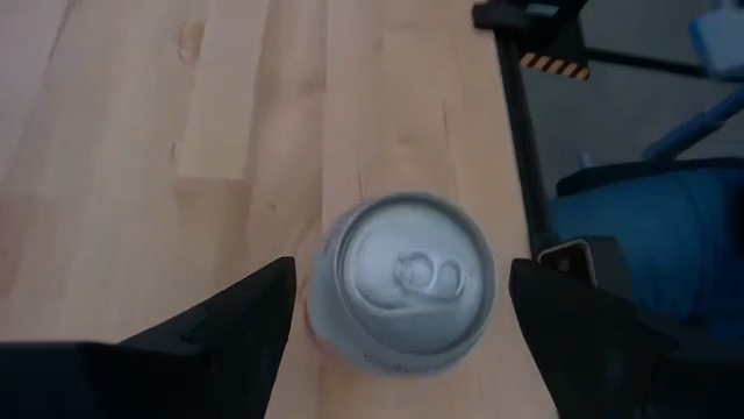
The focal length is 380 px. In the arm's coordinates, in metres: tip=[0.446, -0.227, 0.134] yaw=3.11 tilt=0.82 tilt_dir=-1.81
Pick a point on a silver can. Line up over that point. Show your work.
Silver can: pixel (401, 302)
Where the gripper would land: (397, 289)
Gap right in the image ≈ 0.001 m
Gap up in the image ≈ -0.003 m
Image right, in the arm's axes = (cos(yaw), sin(yaw)) = (cos(3.11), sin(3.11)) = (-1.000, 0.032)
Image up, in the arm's axes = (-sin(yaw), cos(yaw)) = (-0.032, -1.000)
Move = gap right × image right + gap up × image up = 0.001 × (-1.000, 0.032) + (-0.003) × (-0.032, -1.000) = (-0.001, 0.003) m
Goal = tip + move = (0.446, -0.227) + (-0.001, 0.003) = (0.445, -0.224) m
Distance to move = √((-0.001)² + 0.003²) = 0.003 m
Lined up already (within 0.02 m)? 0.003 < 0.02, so yes
